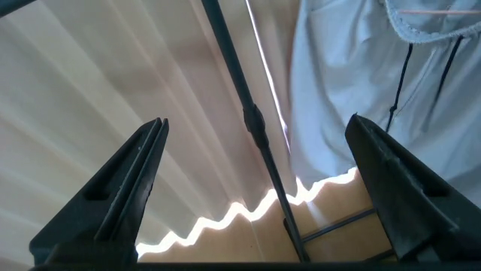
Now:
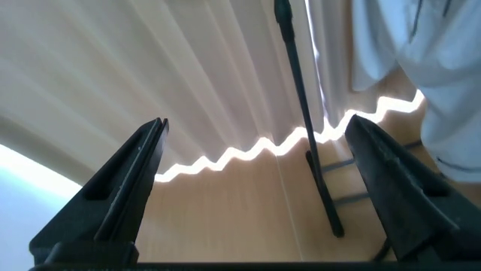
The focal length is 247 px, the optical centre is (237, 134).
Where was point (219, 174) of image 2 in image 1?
[191, 248]
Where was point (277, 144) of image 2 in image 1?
[251, 210]
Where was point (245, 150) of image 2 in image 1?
[217, 220]
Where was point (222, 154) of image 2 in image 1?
[193, 227]
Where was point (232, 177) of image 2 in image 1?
[206, 251]
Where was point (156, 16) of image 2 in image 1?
[108, 104]
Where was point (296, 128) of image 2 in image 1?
[269, 190]
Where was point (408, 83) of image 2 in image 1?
hidden
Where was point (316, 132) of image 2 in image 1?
[289, 195]
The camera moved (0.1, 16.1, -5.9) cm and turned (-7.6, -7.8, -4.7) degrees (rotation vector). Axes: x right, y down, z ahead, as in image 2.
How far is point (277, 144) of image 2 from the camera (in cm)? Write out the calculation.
Match in image 1: (251, 210)
Lens distortion: small
Corrected for the turn = (251, 210) rotated by (7.6, 7.8, 4.7) degrees = (279, 178)
Shift in y = 178 - 144 = 34 px
Pixels from centre = 178 - 134 = 44 px
Depth = (focal length · move down - pixels from centre · move ahead) / shift = (247 · 16.1 - 44 · (-5.9)) / 34 = (3976.7 - (-259.6)) / 34 = 4236.3 / 34 = 124.6 cm
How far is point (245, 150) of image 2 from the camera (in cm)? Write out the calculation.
Match in image 1: (217, 220)
Lens distortion: small
Corrected for the turn = (217, 220) rotated by (7.6, 7.8, 4.7) degrees = (245, 184)
Shift in y = 184 - 150 = 34 px
Pixels from centre = 184 - 134 = 50 px
Depth = (focal length · move down - pixels from centre · move ahead) / shift = (247 · 16.1 - 50 · (-5.9)) / 34 = (3976.7 - (-295)) / 34 = 4271.7 / 34 = 125.6 cm
